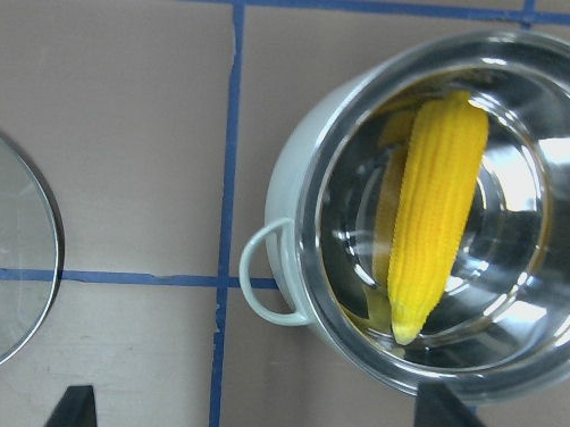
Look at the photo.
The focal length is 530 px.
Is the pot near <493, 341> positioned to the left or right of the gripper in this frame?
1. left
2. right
2
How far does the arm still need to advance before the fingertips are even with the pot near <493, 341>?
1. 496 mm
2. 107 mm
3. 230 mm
3
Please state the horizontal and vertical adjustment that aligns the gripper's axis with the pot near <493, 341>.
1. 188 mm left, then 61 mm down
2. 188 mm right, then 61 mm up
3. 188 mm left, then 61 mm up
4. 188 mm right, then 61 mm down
4
